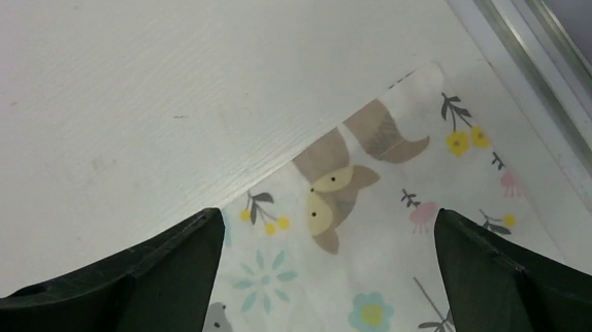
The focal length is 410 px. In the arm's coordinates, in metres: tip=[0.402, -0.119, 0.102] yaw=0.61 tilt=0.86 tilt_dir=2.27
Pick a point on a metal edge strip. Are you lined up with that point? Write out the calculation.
Metal edge strip: at (535, 50)
Spot straight below the gripper: (346, 194)
Gap right in the image ≈ 0.112 m
Gap up in the image ≈ 0.085 m
Image right, in the arm's axes = (cos(yaw), sin(yaw)) = (cos(0.61), sin(0.61)) = (0.820, 0.573)
Image up, in the arm's axes = (-sin(yaw), cos(yaw)) = (-0.573, 0.820)
Move = gap right × image right + gap up × image up = 0.112 × (0.820, 0.573) + 0.085 × (-0.573, 0.820) = (0.043, 0.134) m
Target = tip + move = (0.402, -0.119) + (0.043, 0.134) = (0.445, 0.015) m
Length of the move = √(0.043² + 0.134²) = 0.141 m
Lined up (within 0.02 m)? 0.141 ≥ 0.02, so no
